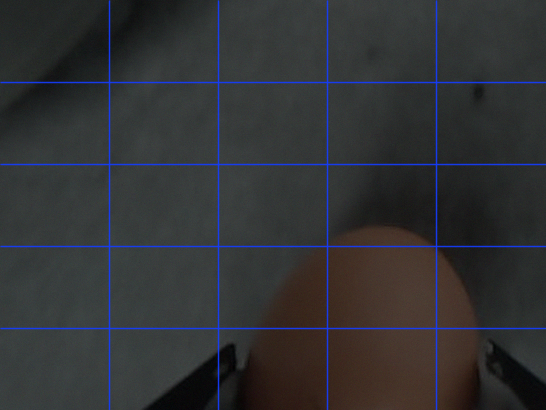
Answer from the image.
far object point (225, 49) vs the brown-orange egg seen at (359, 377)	Point (225, 49).
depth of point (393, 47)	14.8 cm.
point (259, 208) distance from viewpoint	15.7 cm.
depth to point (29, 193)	17.2 cm.
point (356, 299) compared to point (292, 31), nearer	Point (356, 299).
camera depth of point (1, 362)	17.5 cm.
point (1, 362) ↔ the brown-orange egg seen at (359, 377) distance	10.5 cm.
